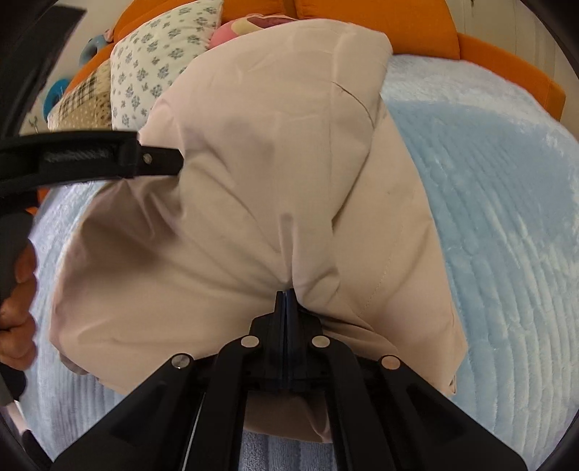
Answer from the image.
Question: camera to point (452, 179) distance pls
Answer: Approx. 14.8 centimetres.

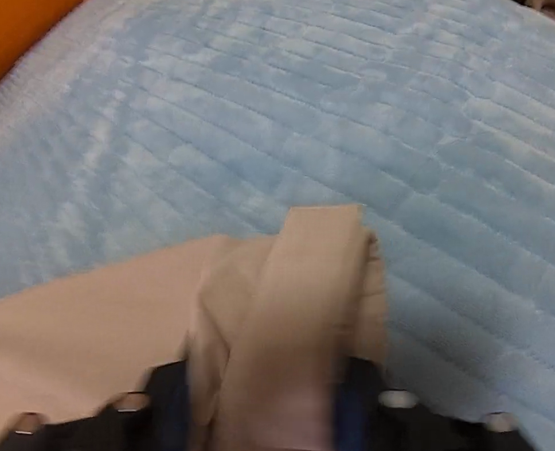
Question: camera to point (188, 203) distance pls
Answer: Approx. 18.0 centimetres.

